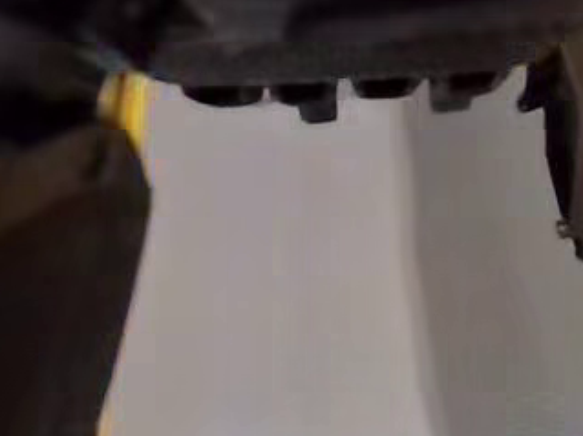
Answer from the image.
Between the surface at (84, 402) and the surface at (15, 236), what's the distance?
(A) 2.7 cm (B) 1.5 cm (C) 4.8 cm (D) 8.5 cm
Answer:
A
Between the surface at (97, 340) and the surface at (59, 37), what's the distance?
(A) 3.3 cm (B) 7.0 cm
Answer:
A
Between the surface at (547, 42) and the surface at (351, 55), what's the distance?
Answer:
2.3 cm
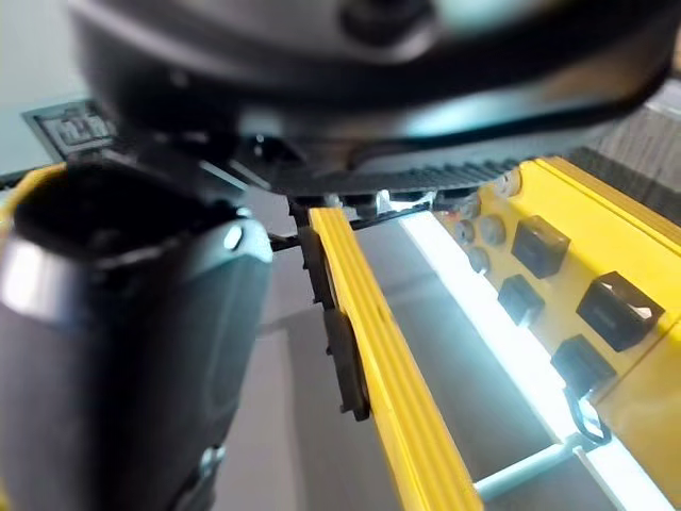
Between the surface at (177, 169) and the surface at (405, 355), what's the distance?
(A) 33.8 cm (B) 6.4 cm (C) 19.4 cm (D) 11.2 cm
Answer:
A
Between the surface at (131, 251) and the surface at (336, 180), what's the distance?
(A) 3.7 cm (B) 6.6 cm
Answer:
A
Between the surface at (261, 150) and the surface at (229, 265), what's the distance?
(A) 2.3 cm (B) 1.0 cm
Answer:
A
